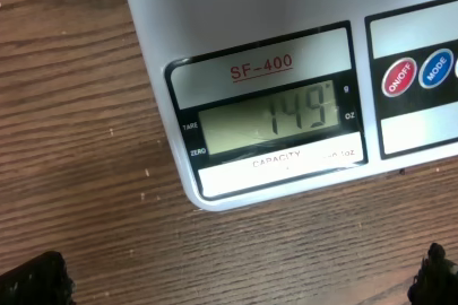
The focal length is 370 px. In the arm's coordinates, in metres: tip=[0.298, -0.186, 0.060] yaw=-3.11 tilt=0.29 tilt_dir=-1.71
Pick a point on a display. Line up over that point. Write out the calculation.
Display: at (290, 113)
Spot straight below the gripper: (240, 205)
Error right in the image ≈ 0.018 m
Error up in the image ≈ 0.037 m
Image right, in the arm's axes = (cos(yaw), sin(yaw)) = (cos(-3.11), sin(-3.11)) = (-1.000, -0.032)
Image up, in the arm's axes = (-sin(yaw), cos(yaw)) = (0.032, -1.000)
Move = error right × image right + error up × image up = 0.018 × (-1.000, -0.032) + 0.037 × (0.032, -1.000) = (-0.017, -0.038) m
Target = tip + move = (0.298, -0.186) + (-0.017, -0.038) = (0.281, -0.224) m
Length of the move = √((-0.017)² + (-0.038)²) = 0.042 m
Lined up before the move (within 0.02 m)? 0.042 ≥ 0.02, so no
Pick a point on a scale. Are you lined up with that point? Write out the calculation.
Scale: at (333, 81)
Spot straight below the gripper: (240, 205)
Error right in the image ≈ 0.034 m
Error up in the image ≈ 0.049 m
Image right, in the arm's axes = (cos(yaw), sin(yaw)) = (cos(-3.11), sin(-3.11)) = (-1.000, -0.032)
Image up, in the arm's axes = (-sin(yaw), cos(yaw)) = (0.032, -1.000)
Move = error right × image right + error up × image up = 0.034 × (-1.000, -0.032) + 0.049 × (0.032, -1.000) = (-0.032, -0.050) m
Target = tip + move = (0.298, -0.186) + (-0.032, -0.050) = (0.266, -0.236) m
Length of the move = √((-0.032)² + (-0.050)²) = 0.059 m
Lined up (within 0.02 m)? 0.059 ≥ 0.02, so no
